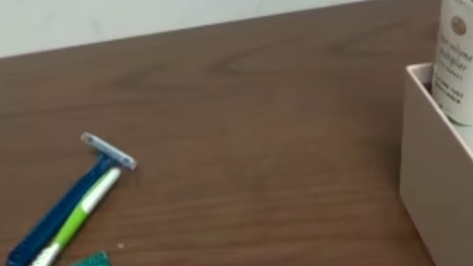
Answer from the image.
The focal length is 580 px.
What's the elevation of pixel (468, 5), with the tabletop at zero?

142 millimetres.

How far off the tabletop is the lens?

248 millimetres.

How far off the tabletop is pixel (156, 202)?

0 millimetres.

